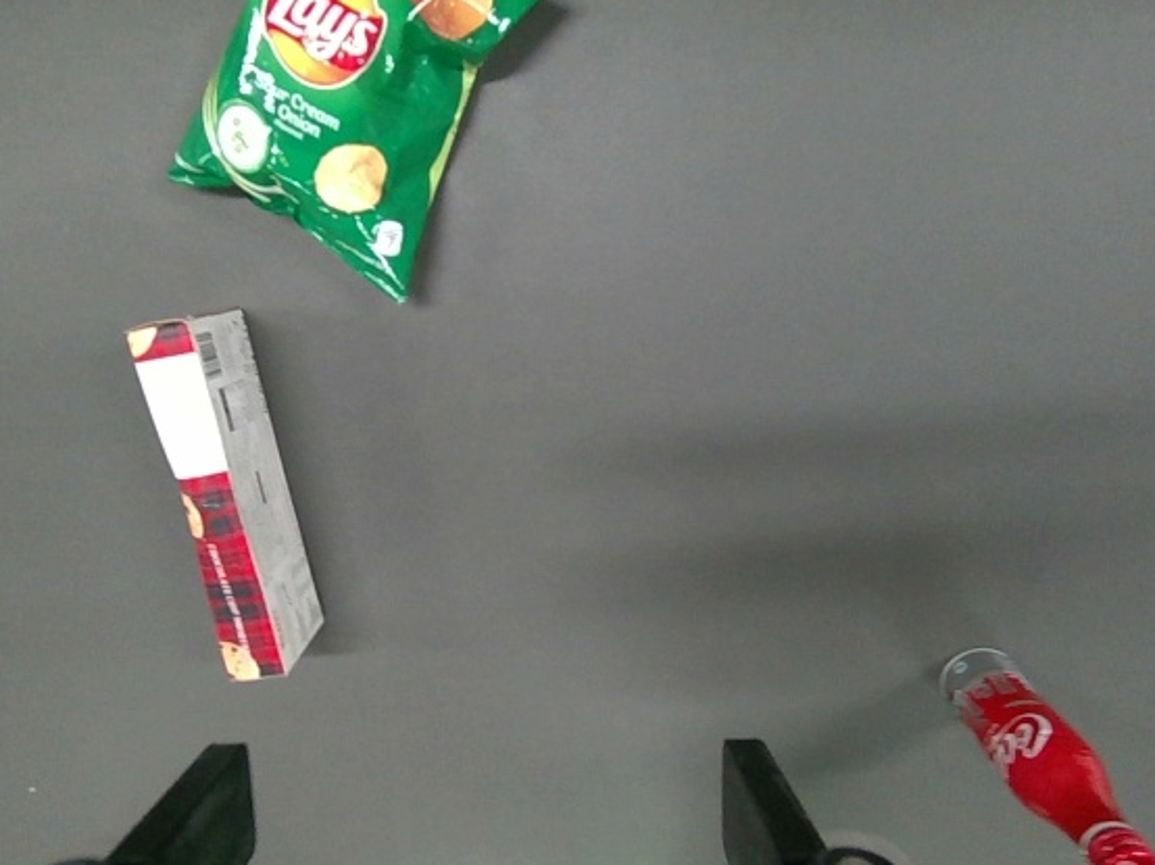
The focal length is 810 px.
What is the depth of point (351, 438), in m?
0.57
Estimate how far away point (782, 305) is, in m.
0.52
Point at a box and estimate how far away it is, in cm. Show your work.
Position in the image: (228, 495)
Edges: (183, 320), (278, 676)
Size in the image = sqrt((278 - 183)**2 + (676 - 320)**2) = 368 px
Physical size ~ 23.5 cm
Depth = focal length * physical size / size in the image = 810 * 23.5 / 368 = 51.7 cm
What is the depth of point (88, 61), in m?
0.51
